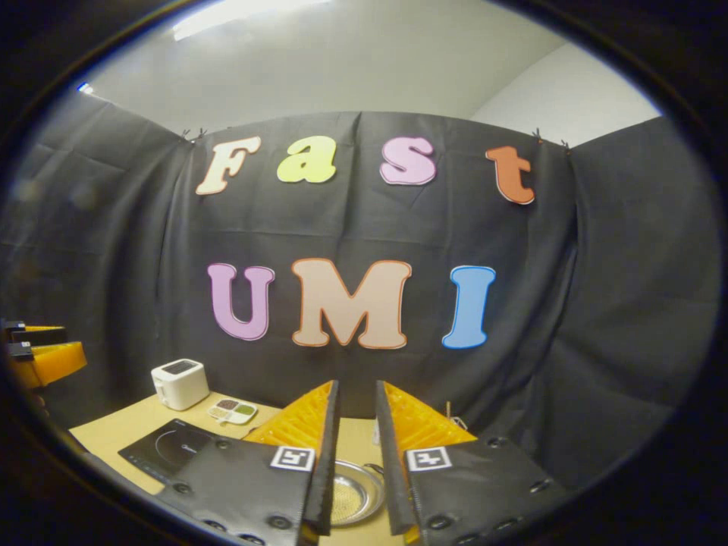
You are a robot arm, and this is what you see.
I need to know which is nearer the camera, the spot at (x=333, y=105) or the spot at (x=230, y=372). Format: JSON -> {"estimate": "spot at (x=230, y=372)"}
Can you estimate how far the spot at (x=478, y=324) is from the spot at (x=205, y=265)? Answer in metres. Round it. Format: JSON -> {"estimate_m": 1.01}
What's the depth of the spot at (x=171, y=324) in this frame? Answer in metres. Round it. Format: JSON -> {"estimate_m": 0.78}
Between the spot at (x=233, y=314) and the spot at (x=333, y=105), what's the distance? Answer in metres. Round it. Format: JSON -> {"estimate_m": 1.17}
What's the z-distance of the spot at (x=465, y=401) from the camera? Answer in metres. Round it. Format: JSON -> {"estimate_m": 0.71}
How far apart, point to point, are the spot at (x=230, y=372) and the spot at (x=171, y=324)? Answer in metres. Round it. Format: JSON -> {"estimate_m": 0.36}
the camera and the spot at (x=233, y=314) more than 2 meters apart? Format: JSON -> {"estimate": false}
